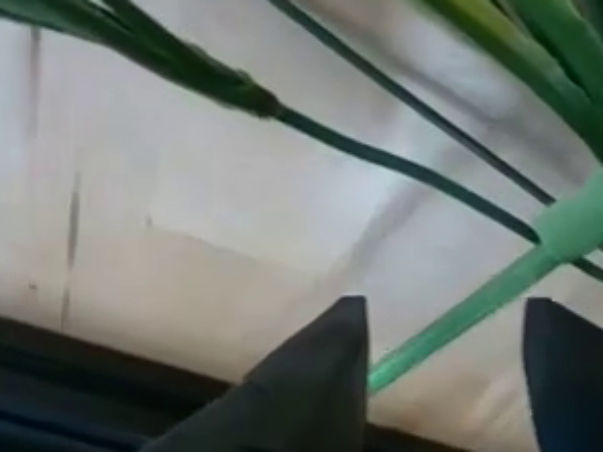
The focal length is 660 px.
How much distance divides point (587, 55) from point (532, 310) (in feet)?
0.125

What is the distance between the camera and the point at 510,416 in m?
0.177

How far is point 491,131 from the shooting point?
116 mm

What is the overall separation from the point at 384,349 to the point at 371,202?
0.050 m

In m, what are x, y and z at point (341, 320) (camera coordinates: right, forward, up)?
(0.006, 0.093, -0.013)

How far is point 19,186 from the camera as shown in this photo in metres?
0.152

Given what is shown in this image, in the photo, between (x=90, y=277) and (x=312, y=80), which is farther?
(x=90, y=277)

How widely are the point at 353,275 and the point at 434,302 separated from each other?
0.020 metres

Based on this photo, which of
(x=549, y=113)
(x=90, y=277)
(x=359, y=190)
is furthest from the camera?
(x=90, y=277)

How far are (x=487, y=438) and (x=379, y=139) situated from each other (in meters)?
0.108

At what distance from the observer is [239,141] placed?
131 millimetres

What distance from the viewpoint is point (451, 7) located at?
0.262 ft

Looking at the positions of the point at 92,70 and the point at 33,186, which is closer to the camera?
the point at 92,70

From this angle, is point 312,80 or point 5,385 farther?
point 5,385

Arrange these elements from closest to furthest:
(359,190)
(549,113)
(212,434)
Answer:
(212,434) → (549,113) → (359,190)

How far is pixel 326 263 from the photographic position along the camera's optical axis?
0.491 feet

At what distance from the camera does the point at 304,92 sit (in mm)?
120

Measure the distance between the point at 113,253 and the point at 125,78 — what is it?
0.051m

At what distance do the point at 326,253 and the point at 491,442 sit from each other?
8.6cm

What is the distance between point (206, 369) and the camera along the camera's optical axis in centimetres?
19.0

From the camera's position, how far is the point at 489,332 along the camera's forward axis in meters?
0.154

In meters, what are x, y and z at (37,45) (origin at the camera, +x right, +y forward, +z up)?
(-0.047, 0.126, 0.033)

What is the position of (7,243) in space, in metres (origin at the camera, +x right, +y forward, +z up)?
(-0.069, 0.168, -0.004)
